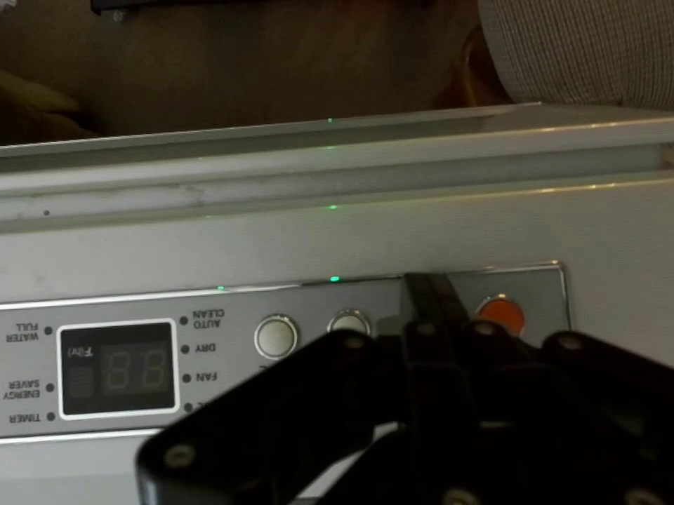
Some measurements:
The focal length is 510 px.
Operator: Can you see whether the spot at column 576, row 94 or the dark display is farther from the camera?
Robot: spot at column 576, row 94
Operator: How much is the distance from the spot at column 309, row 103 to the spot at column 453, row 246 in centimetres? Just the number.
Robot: 85
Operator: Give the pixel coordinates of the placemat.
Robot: placemat not found
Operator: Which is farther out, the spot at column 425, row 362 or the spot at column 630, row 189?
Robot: spot at column 630, row 189
